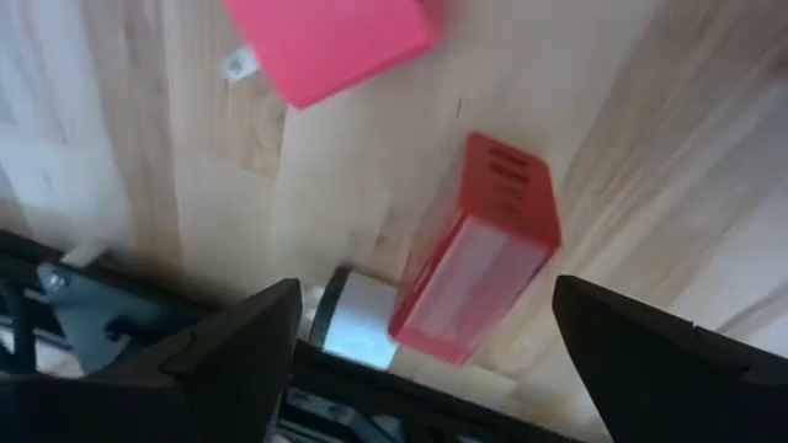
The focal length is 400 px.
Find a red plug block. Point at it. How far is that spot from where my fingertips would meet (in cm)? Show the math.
Where the fingertips would meet: at (433, 294), depth ≈ 11.0 cm
Red plug block: at (488, 238), depth ≈ 9.7 cm
Forward = object depth - fingertip depth = 9.7 - 11.0 = -1.3 cm
Right of the fingertips ≈ 1.2 cm
Down from the fingertips ≈ -1.6 cm
Distance = √(forward² + right² + down²) = √((-1.3)² + 1.2² + (-1.6)²) = 2.4 cm
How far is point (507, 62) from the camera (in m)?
0.12
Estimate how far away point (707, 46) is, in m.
0.10
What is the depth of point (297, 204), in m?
0.16
